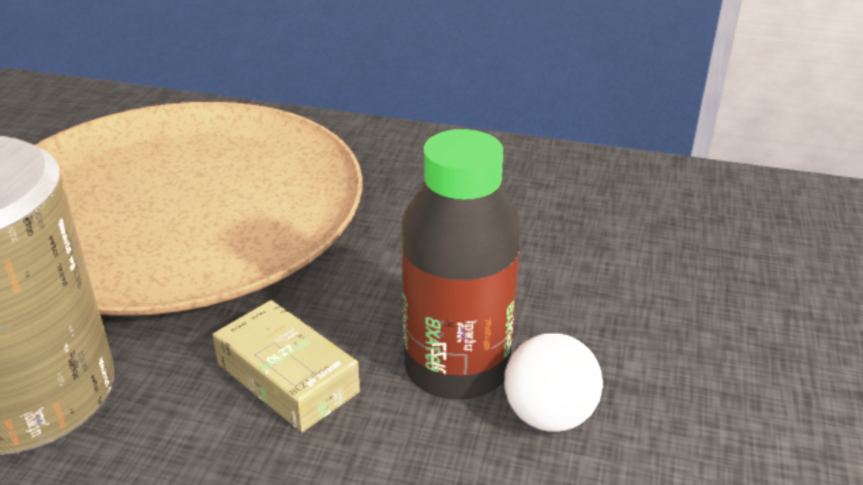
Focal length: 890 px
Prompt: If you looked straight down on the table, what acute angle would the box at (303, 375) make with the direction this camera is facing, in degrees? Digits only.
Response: 47

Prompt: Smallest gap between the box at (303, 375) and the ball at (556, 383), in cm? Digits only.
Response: 6.3

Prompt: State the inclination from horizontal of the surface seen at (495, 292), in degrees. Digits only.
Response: 90

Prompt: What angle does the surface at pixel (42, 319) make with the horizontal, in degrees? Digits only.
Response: 90

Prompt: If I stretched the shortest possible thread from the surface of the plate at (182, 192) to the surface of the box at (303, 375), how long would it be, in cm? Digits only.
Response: 1.7

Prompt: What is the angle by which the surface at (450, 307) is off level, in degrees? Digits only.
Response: 90

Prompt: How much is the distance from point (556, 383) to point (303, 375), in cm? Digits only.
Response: 10.5

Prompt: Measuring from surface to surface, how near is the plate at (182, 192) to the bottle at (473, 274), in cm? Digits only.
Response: 6.7

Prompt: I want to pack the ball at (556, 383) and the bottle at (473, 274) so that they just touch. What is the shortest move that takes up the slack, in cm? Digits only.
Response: 0.7

